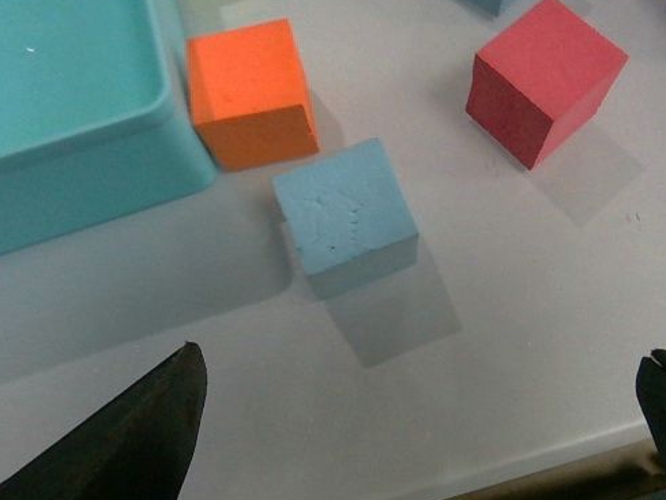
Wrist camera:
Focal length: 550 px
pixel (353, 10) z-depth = 15 inches
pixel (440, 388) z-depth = 12 inches
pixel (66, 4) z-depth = 16 inches
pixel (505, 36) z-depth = 12 inches
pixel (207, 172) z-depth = 13 inches
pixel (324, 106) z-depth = 14 inches
